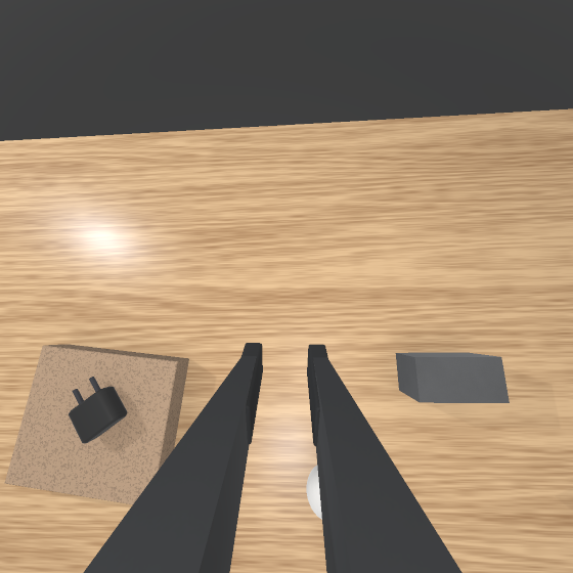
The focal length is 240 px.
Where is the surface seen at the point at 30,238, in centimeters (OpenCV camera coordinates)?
(-33.3, -6.2, 30.9)

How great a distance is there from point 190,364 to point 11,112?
6.188ft

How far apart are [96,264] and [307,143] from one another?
31.0 centimetres

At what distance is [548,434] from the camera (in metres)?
0.237

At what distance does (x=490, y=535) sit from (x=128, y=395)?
37.3cm

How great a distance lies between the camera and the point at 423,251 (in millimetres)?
277

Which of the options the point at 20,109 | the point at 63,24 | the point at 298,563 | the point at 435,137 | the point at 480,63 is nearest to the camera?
the point at 298,563

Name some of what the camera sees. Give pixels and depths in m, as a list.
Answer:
- plug (96, 411): 0.218 m
- block (452, 378): 0.210 m
- box (118, 447): 0.230 m

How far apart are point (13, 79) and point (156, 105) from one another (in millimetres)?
827

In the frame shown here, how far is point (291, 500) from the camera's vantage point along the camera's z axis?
238 millimetres

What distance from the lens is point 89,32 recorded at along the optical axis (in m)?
1.289

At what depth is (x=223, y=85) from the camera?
1175mm

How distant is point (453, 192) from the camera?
28.8 cm

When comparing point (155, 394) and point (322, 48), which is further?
point (322, 48)

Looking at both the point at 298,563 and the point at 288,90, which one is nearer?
the point at 298,563

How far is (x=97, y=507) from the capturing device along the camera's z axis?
0.810ft

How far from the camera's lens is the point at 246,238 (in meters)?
0.292

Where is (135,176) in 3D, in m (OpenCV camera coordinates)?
(-0.201, -0.147, 0.317)
